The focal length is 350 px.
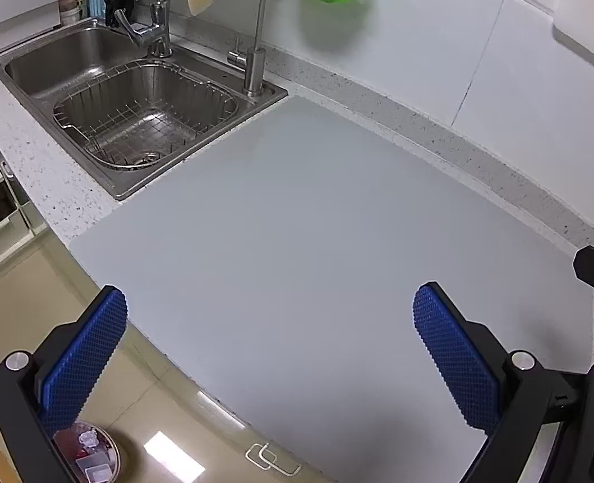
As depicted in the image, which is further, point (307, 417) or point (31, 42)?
point (31, 42)

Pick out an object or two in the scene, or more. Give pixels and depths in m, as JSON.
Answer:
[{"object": "small bin", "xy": [88, 449], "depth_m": 0.763}, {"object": "counter", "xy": [324, 210], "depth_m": 0.463}]

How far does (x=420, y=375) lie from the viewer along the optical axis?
34.5 cm

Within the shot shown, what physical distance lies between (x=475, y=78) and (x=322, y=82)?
0.30 m

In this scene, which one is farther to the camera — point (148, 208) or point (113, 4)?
point (113, 4)

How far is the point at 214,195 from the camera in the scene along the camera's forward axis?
44.2 centimetres

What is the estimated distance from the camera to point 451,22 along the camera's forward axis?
0.43 m

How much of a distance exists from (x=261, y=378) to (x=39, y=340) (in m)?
1.12

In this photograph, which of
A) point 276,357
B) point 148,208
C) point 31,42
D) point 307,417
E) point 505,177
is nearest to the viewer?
point 307,417

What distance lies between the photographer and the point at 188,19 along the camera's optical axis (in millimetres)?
697

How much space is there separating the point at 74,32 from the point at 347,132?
863mm

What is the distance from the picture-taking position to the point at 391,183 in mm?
525

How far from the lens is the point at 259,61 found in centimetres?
56.3

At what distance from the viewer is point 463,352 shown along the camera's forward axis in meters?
0.08

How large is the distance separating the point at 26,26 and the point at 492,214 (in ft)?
4.09

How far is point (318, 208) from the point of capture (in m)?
0.46

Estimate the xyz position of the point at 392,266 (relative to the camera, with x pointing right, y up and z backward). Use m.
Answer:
(0.121, -0.033, -0.428)

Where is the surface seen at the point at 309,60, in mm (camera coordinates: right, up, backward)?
(30, 358, -621)
